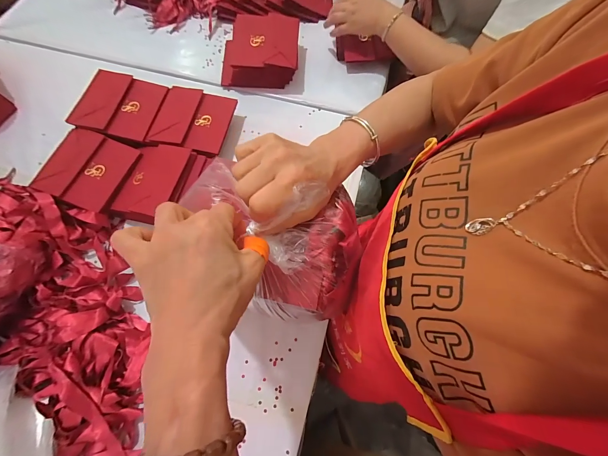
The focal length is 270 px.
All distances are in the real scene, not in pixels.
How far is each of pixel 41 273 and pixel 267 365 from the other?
43.4cm

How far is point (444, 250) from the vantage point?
0.569ft

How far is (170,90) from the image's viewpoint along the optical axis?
1.834 ft

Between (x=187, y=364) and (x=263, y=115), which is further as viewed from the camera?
(x=263, y=115)

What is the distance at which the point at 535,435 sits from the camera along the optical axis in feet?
0.38

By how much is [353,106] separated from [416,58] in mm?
153

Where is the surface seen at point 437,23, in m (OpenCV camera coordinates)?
(0.271, -0.413, 0.541)

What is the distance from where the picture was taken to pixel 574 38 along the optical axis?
16.9cm

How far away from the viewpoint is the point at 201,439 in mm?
127

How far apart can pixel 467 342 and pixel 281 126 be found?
0.55 meters

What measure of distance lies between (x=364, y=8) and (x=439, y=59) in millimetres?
190

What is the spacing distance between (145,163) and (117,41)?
391 millimetres

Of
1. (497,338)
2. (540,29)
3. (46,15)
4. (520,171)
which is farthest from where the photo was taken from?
(46,15)

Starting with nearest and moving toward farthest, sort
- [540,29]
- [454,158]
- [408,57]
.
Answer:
[454,158] < [540,29] < [408,57]

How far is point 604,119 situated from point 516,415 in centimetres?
15.5

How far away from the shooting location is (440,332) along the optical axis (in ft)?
0.51

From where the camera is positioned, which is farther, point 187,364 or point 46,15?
point 46,15

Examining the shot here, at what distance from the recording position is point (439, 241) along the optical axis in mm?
177

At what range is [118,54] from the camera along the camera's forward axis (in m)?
0.64

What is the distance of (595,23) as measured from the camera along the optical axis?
16.1 centimetres

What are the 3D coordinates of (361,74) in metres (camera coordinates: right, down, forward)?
(0.136, -0.365, 0.634)

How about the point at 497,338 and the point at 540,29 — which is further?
the point at 540,29

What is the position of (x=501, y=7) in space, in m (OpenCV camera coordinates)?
(0.316, -0.354, 0.429)
